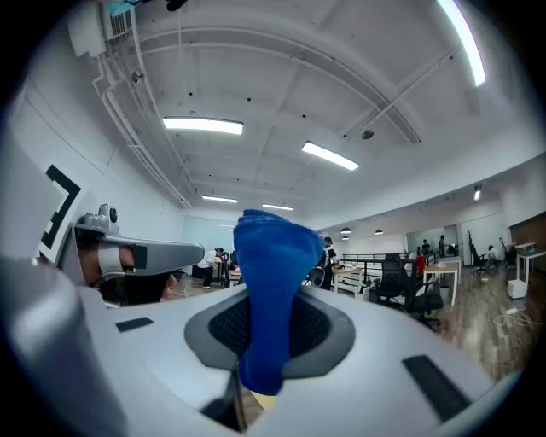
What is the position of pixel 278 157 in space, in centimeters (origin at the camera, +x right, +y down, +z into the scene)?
(9.6, -181.5, 354.0)

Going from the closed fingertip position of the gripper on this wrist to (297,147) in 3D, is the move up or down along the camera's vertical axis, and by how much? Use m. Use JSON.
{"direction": "up", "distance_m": 1.946}

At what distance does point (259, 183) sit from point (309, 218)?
289.9cm

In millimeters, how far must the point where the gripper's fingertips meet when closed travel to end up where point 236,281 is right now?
2131

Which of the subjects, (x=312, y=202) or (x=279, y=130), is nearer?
(x=279, y=130)

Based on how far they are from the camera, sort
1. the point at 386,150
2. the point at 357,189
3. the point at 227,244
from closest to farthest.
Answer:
the point at 386,150 < the point at 357,189 < the point at 227,244

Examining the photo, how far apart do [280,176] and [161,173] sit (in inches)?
140.96

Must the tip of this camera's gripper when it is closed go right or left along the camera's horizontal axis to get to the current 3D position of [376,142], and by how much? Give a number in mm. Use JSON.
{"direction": "right", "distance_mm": 2438}

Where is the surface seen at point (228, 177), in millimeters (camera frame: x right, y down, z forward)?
(-1796, -1592, 4627)

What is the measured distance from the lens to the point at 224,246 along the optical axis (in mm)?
5055

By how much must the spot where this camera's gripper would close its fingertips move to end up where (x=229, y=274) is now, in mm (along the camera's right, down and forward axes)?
(-796, 900, 1964)

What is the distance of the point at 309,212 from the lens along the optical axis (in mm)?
6137

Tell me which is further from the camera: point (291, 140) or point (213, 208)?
point (213, 208)

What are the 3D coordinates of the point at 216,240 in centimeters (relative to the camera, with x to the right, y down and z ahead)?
(-243.4, 85.4, 500.7)

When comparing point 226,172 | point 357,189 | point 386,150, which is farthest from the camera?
point 226,172

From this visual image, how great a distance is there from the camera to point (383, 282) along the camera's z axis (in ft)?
6.992

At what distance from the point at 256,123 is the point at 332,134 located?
1738mm

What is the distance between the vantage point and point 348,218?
12.505 feet

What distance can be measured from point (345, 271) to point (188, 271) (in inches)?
211.32

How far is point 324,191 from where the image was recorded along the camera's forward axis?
201.22 inches

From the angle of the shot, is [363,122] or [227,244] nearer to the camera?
[363,122]

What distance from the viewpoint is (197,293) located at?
2728 mm

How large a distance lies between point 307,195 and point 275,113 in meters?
3.908

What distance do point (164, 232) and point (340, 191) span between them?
6.275 meters

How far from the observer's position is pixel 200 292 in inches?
111.66

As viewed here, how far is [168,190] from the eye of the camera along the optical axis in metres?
3.098

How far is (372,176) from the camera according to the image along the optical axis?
9.796 ft
